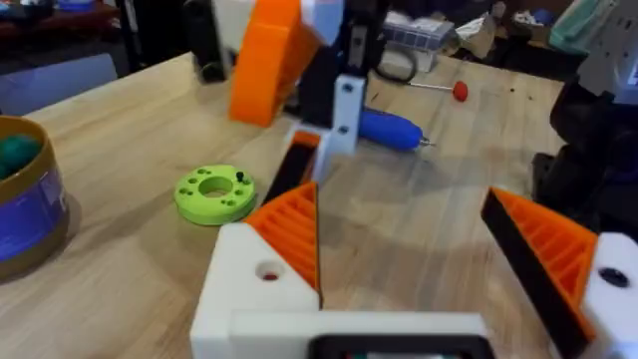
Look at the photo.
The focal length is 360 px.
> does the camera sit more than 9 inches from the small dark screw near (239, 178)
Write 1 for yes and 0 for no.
1
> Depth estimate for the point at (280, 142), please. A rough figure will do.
about 21 inches
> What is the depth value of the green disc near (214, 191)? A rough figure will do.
about 17 inches
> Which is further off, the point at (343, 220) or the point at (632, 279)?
the point at (343, 220)
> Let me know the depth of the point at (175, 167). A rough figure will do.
about 18 inches
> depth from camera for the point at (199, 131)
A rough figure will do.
about 21 inches
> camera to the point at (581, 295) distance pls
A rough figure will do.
about 5 inches
